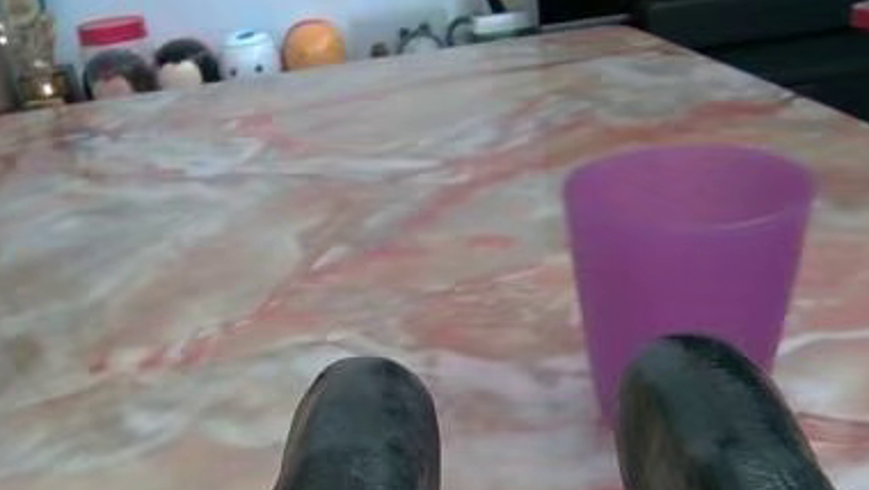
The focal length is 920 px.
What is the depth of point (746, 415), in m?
0.081
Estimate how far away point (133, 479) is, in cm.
30.4
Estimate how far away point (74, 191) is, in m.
0.603
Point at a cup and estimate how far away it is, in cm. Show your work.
Position in the image: (684, 266)
Endpoints: (576, 294), (802, 257)
Apparent span = sqrt((802 - 576)^2 + (294 - 257)^2) = 229 px
Physical span ≈ 6.3 cm
Depth = focal length * physical span / apparent span = 920 * 6.3 / 229 = 25.3 cm
